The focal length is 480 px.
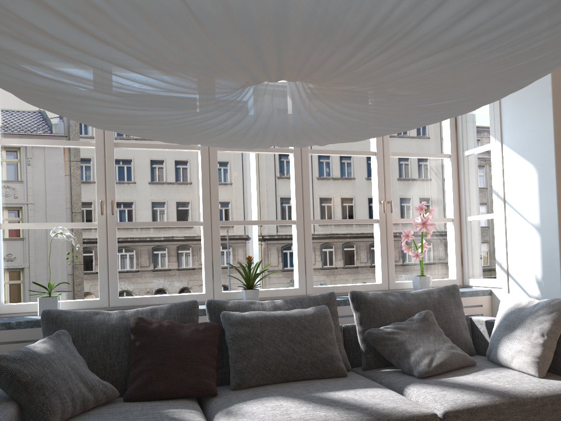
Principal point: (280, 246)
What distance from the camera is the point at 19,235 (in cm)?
5479

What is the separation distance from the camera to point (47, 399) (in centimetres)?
202

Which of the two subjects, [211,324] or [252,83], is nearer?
[252,83]

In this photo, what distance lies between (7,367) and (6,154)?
61.2m

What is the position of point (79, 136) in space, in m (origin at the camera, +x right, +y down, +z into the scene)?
(-23.12, -12.65, 55.64)

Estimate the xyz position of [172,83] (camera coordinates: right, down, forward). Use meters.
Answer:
(-0.20, -0.30, 0.90)

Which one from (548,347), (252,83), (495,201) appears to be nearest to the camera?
(252,83)

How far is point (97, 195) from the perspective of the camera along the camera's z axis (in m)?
3.17

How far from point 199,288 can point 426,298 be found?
5487cm

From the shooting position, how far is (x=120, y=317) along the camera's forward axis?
8.60 feet

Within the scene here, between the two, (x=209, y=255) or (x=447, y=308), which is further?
(x=209, y=255)

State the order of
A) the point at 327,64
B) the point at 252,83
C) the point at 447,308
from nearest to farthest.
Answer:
the point at 327,64, the point at 252,83, the point at 447,308

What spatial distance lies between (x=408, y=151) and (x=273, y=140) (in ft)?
174

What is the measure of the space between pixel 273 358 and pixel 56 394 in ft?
3.45

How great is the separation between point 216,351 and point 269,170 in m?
52.8

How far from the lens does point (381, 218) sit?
3.79 meters

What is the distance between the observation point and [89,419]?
2.11 metres

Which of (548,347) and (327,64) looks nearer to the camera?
(327,64)

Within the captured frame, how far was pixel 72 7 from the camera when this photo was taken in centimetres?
69

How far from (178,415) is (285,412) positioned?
0.47 metres

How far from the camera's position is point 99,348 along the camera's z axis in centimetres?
248

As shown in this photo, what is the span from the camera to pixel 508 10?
734 millimetres

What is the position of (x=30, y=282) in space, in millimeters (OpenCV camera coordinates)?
(-28175, 3958, 54699)
